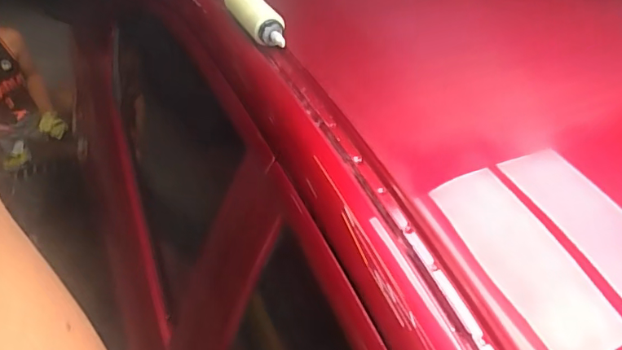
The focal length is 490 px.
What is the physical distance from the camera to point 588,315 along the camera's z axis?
112.7 cm

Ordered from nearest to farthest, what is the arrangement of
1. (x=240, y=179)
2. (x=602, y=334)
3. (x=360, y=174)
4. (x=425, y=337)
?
1. (x=425, y=337)
2. (x=360, y=174)
3. (x=240, y=179)
4. (x=602, y=334)

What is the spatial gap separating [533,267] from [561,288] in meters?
0.073

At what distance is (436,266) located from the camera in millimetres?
502

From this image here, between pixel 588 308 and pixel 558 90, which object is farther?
pixel 588 308

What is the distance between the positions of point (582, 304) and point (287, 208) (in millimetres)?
869

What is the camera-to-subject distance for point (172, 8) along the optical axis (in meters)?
1.209

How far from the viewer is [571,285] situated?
1147 millimetres

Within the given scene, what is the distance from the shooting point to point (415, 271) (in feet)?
1.674

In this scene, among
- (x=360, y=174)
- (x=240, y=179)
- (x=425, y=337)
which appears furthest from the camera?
(x=240, y=179)

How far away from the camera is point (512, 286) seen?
1.145 meters

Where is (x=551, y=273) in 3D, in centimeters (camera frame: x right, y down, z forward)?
(54.4, 22.4, 114.3)

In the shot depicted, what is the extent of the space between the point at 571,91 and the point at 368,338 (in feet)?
1.458

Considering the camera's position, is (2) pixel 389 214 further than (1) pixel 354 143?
No

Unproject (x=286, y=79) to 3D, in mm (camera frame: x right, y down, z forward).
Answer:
(-37, -145, 731)

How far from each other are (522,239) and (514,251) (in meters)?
0.033

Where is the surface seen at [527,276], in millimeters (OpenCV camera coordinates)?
(490, 229, 1141)

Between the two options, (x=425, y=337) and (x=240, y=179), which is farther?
(x=240, y=179)

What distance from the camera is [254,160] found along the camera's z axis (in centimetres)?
67.4

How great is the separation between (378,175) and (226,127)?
5.017 feet

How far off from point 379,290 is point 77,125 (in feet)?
8.305

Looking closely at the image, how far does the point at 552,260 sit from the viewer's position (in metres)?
1.155

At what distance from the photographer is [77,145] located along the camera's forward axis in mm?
2636
